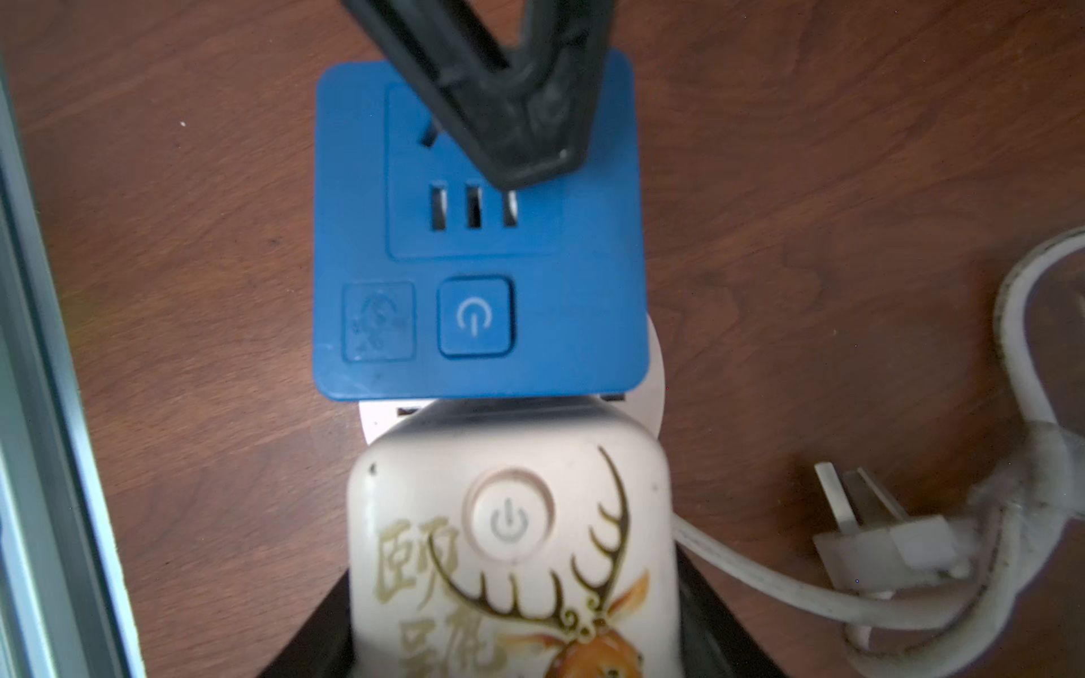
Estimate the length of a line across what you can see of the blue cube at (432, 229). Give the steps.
True span ≈ 6.3 cm
Endpoints: (315, 235), (640, 221)
Span in pixels = √((640 - 315)² + (235 - 221)²) = 325 px
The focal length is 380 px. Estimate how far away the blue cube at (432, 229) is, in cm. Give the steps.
Depth = focal length · true span / span in pixels = 380 · 6.3 / 325 = 7.4 cm
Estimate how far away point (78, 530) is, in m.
0.15
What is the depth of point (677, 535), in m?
0.14
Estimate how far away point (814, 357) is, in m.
0.14
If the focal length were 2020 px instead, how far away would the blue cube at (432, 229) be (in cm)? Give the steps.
Depth = focal length · true span / span in pixels = 2020 · 6.3 / 325 = 39.2 cm
